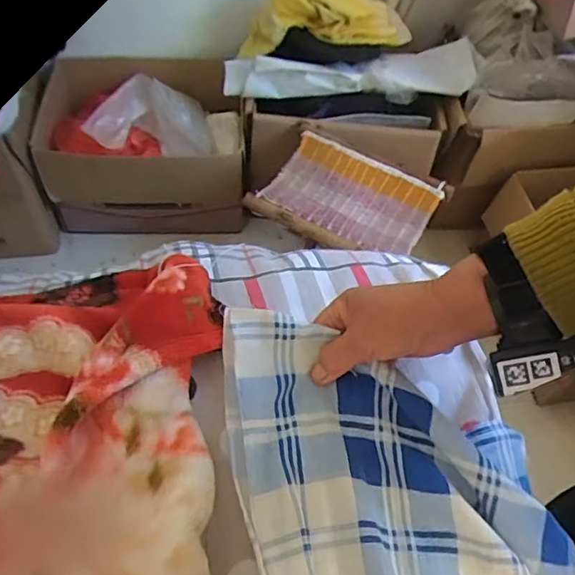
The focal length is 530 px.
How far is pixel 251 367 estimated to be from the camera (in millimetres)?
406

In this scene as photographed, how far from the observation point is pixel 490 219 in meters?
1.186

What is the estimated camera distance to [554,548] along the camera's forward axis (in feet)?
1.258

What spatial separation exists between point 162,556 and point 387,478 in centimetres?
16.7

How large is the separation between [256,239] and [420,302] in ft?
3.159

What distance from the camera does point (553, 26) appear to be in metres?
0.994

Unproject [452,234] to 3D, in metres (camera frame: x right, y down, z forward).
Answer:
(0.420, -0.134, 1.352)

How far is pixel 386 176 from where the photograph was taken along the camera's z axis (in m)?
0.991

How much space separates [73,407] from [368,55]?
0.955 m

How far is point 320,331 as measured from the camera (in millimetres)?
413

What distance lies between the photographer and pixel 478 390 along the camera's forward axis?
448mm

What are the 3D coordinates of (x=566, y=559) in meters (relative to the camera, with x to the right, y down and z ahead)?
(0.199, 0.194, 0.381)

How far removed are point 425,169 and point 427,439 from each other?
82.5 cm

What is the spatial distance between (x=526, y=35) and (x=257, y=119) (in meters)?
0.539

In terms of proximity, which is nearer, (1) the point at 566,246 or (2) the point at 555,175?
(1) the point at 566,246

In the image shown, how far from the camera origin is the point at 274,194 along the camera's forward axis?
3.144 feet

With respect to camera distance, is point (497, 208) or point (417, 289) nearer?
point (417, 289)

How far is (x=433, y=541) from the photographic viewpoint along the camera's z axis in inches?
14.53

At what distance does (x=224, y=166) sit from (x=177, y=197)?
143 mm

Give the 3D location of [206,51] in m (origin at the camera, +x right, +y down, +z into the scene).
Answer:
(-0.226, -0.663, 1.494)

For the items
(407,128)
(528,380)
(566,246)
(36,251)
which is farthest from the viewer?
(36,251)

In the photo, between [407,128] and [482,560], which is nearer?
[482,560]

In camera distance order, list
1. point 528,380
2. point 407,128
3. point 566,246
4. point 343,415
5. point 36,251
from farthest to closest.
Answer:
point 36,251 > point 407,128 > point 343,415 > point 528,380 > point 566,246
